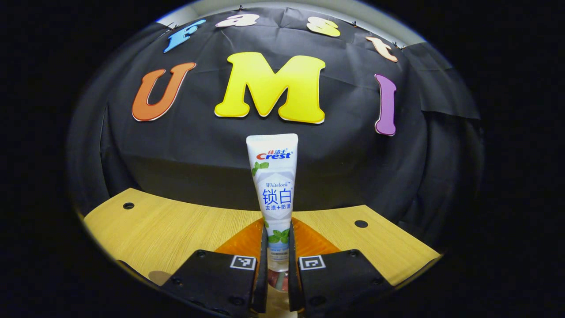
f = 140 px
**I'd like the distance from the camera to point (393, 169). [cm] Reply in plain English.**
Point (393, 169) sits about 53.9 centimeters away.

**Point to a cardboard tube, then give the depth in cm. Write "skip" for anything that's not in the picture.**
skip

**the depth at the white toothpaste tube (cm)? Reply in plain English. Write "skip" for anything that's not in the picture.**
The white toothpaste tube sits about 10.0 centimeters away.

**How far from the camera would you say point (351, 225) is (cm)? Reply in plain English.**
Somewhere near 39.7 centimeters.

